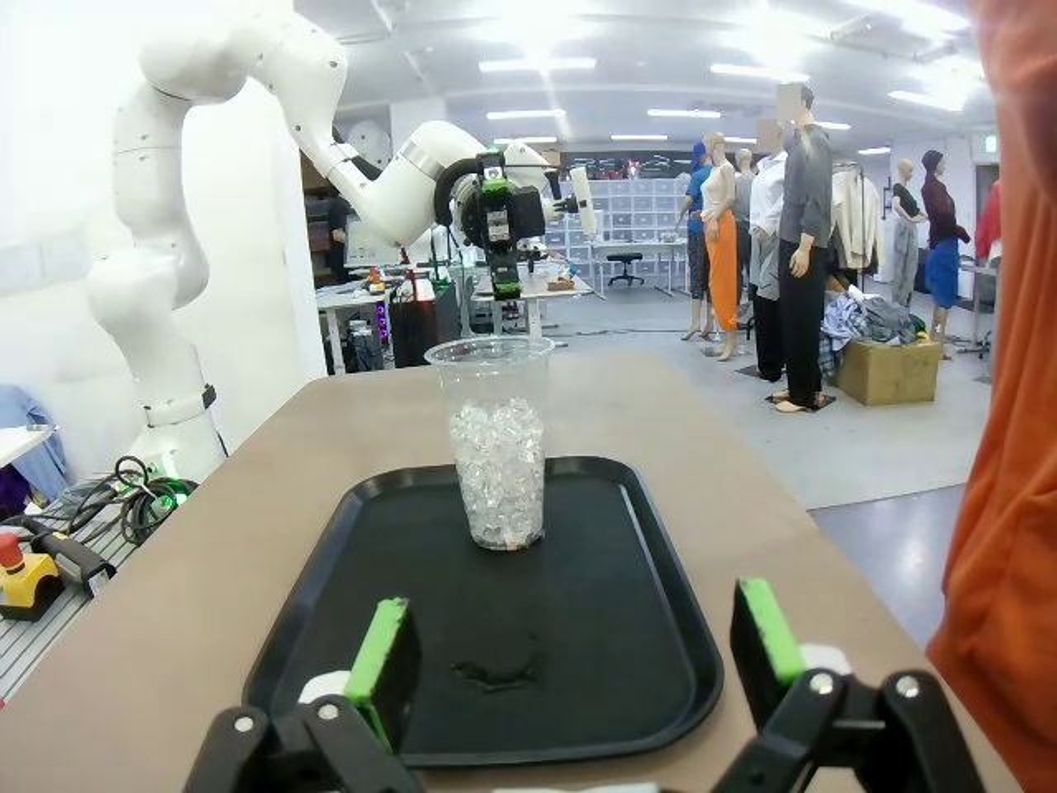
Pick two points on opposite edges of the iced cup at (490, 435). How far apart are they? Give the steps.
Physical size ≈ 15.2 cm
Endpoints: (490, 337), (490, 549)
Size in the image = 549 - 337 = 212 px
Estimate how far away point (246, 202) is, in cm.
167.0
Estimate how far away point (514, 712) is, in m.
0.27
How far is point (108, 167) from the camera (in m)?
1.60
